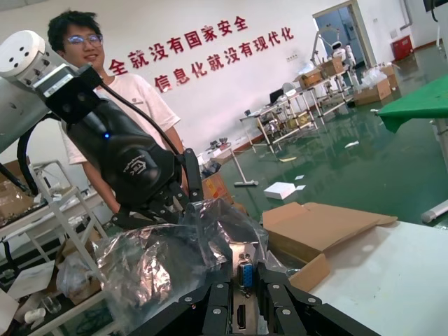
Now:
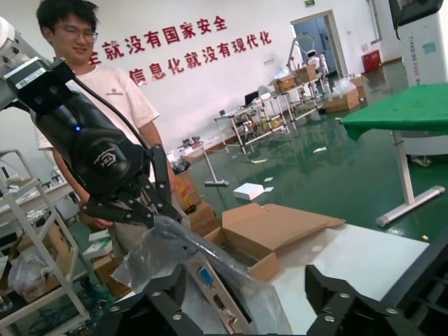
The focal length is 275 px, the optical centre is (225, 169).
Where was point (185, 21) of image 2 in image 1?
[206, 24]
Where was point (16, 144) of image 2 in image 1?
[56, 155]
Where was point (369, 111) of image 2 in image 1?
[408, 100]
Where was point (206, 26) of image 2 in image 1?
[227, 28]
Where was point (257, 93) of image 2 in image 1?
[282, 90]
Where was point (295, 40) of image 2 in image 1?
[318, 33]
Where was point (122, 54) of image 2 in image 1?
[147, 63]
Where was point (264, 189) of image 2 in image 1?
[295, 187]
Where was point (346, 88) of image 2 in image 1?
[376, 78]
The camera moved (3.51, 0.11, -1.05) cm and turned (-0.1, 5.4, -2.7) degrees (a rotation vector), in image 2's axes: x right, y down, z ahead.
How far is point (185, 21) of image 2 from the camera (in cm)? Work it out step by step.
Match in image 1: (206, 24)
Lens distortion: small
Corrected for the turn = (206, 24) rotated by (0.1, -5.4, 2.7) degrees = (187, 21)
Shift in x = 187 - 185 = 2 px, too small to triangulate
Depth: about 497.6 cm
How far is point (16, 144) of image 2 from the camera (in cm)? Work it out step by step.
Match in image 1: (56, 155)
Lens distortion: small
Corrected for the turn = (56, 155) rotated by (0.1, -5.4, 2.7) degrees = (19, 144)
Shift in x = 19 - 16 = 3 px, too small to triangulate
Depth: about 385.3 cm
